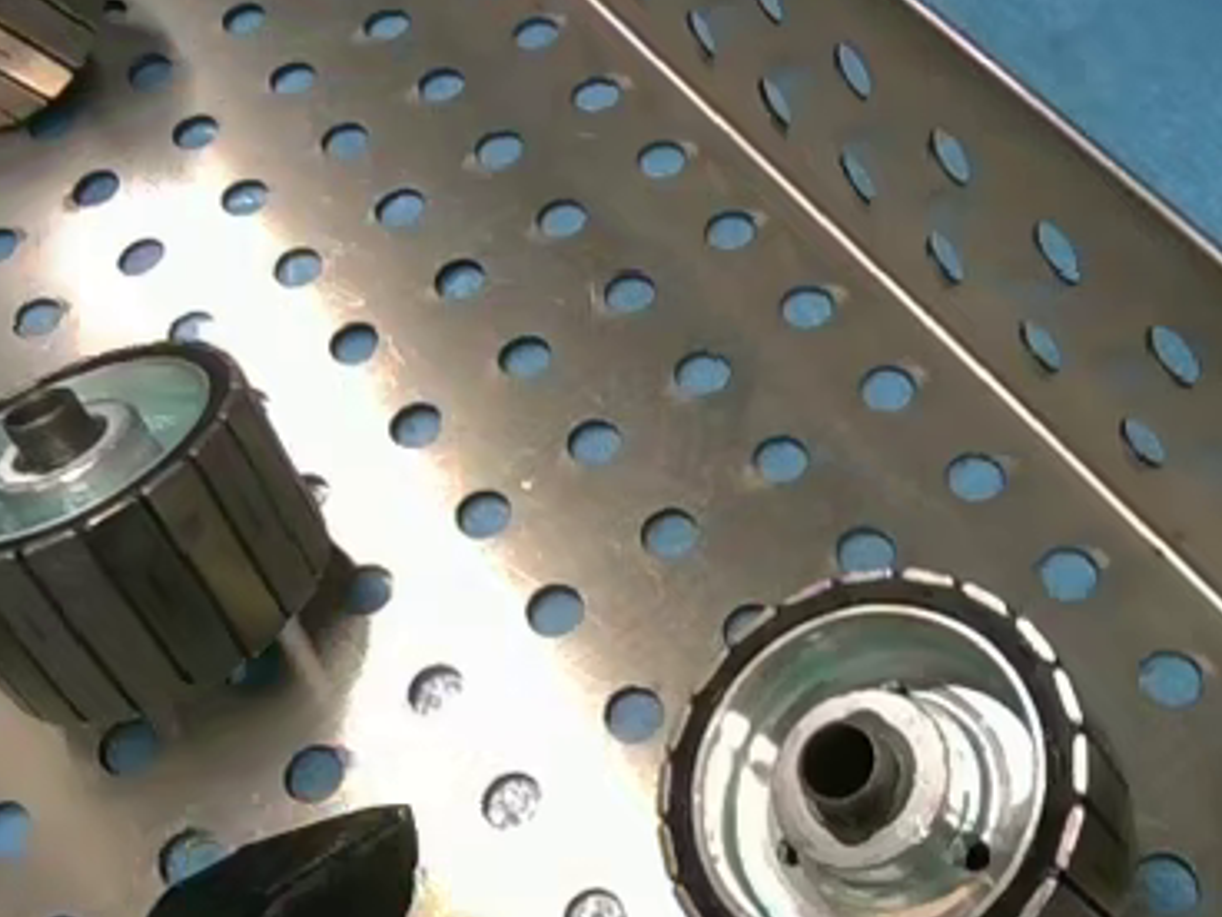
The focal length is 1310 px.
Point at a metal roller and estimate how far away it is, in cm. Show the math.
Location: (114, 536)
Edges: (24, 394), (198, 692)
Span in pixels = √((198 - 24)² + (692 - 394)²) = 345 px
Actual span ≈ 3.2 cm
Depth = focal length · actual span / span in pixels = 1310 · 3.2 / 345 = 12.2 cm
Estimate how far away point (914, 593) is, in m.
0.11
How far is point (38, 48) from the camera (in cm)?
16.6
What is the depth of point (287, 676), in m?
0.13
